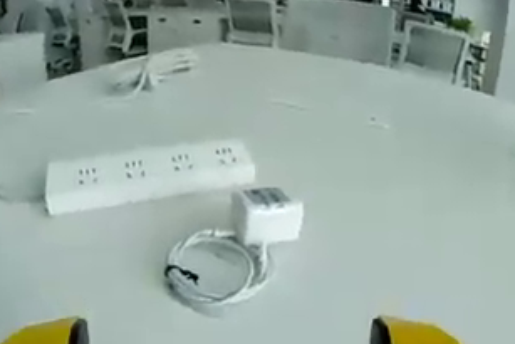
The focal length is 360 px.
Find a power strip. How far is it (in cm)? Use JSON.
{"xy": [86, 183], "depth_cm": 30.3}
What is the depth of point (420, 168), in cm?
39.7
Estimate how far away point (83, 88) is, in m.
0.69
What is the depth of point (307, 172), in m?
0.39
